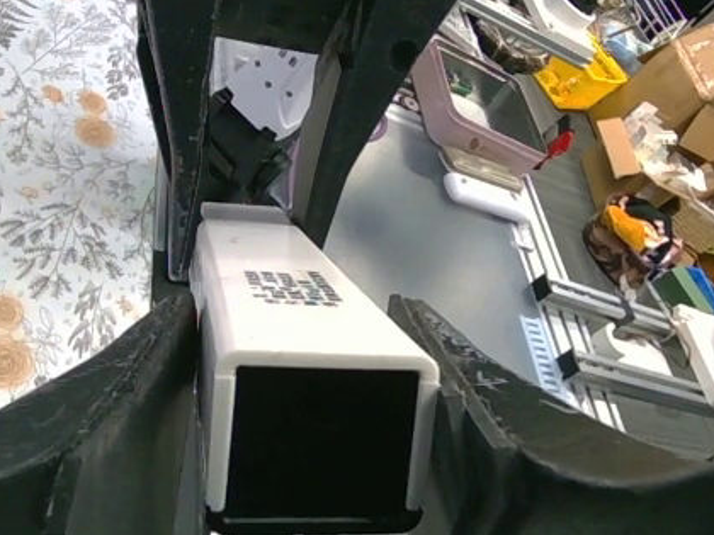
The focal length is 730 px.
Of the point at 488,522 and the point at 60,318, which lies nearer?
the point at 488,522

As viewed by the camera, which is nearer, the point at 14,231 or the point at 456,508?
the point at 456,508

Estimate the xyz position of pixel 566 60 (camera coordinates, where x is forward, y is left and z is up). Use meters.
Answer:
(1.557, -0.444, 0.442)

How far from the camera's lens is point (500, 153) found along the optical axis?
1058mm

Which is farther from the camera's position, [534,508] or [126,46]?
[126,46]

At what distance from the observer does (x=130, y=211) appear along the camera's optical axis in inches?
25.80

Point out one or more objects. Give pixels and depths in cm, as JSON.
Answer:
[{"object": "remote", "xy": [293, 316], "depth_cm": 11.0}]

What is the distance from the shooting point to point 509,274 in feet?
3.135

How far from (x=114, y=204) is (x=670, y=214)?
3186 millimetres

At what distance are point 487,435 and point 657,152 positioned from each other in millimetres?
3597

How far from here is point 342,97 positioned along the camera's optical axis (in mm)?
183

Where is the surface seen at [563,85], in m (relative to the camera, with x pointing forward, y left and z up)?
(3.803, -1.064, 0.946)

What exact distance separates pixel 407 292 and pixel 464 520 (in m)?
0.737

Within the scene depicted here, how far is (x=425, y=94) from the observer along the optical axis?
3.510 ft

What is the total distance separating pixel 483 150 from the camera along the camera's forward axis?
1047mm

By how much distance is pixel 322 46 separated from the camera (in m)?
0.218

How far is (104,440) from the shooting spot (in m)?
0.076

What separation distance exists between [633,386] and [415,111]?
47.1 centimetres
